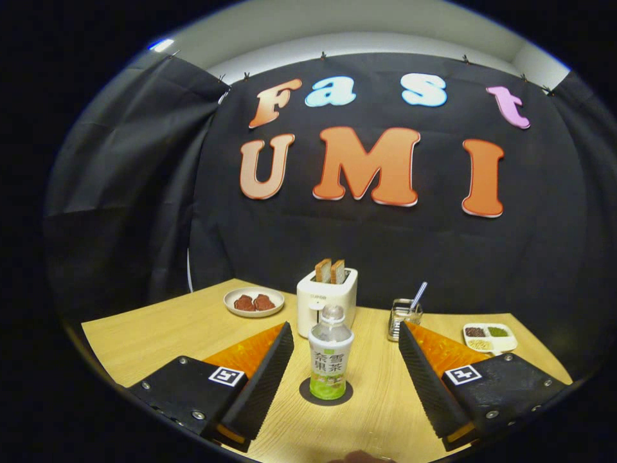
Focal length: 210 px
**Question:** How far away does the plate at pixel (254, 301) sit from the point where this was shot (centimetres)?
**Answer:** The depth is 61 centimetres.

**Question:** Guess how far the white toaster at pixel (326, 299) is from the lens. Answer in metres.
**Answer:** It's 0.40 metres away.

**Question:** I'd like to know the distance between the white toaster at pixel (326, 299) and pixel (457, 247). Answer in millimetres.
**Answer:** 431 millimetres

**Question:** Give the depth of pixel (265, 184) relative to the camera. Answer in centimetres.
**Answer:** Its depth is about 82 centimetres.

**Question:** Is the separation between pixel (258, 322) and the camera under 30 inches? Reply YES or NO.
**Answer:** YES

